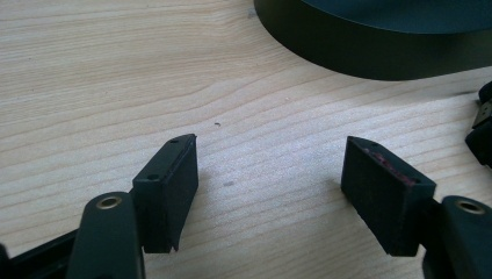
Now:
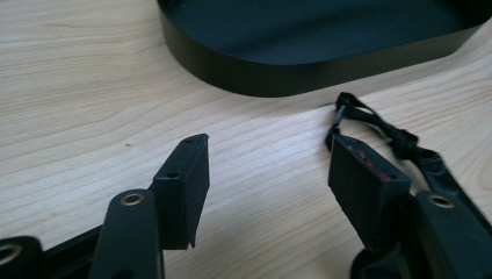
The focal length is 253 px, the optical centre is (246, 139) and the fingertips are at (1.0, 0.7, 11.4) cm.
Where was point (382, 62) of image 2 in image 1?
out of view
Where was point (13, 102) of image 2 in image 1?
[102, 71]
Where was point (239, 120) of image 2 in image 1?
[348, 105]
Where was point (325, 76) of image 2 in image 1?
[461, 55]
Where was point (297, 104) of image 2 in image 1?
[422, 90]
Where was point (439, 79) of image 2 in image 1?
out of view
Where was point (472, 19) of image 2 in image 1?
out of view
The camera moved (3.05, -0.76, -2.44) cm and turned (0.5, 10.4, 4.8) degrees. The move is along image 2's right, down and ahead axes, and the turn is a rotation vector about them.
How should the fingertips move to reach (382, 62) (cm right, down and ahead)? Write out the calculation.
Same point in image 1: out of view, so can't triangulate
Depth by eye: about 18.2 cm
Right of the camera = (x - centre x) * depth / focal length = (382 - 246) * 18.2 / 253 = 9.8 cm
Down from the camera = (y - centre y) * depth / focal length = (62 - 139) * 18.2 / 253 = -5.5 cm
Offset = (right, down, depth) - fingertips = (9.8, -5.5, 18.2) - (1.0, 0.7, 11.4) = (8.8, -6.2, 6.8) cm
Between the fingers? no
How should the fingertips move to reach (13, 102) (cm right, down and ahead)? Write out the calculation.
Same point in image 1: (102, 71)
Lens distortion: small
Corrected for the turn = (102, 71) rotated by (-0.5, -10.4, -4.8) degrees = (28, 80)
Disparity in y = 80 - 102 = -22 px
Pixels from centre = 80 - 139 = -59 px
Depth = (focal length * move down - pixels from centre * move ahead) / disparity = (253 * (-0.76) - (-59) * (-2.44)) / (-22) = (-192.28 - 143.96) / (-22) = -336.24 / (-22) = 15.3 cm
Right of the camera: about -14.3 cm
Down from the camera: about -2.3 cm
Offset = (right, down, depth) - fingertips = (-14.3, -2.3, 15.3) - (1.0, 0.7, 11.4) = (-15.3, -3.0, 3.9) cm
Between the fingers? no
